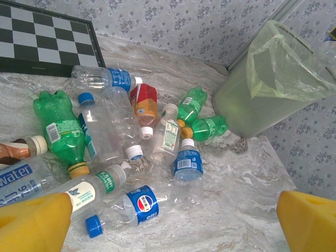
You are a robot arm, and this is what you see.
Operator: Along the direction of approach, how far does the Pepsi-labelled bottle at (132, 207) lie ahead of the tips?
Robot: ~6.7 inches
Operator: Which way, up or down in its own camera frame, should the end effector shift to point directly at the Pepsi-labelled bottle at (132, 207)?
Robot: down
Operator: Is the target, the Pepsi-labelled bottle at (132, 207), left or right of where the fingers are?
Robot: left
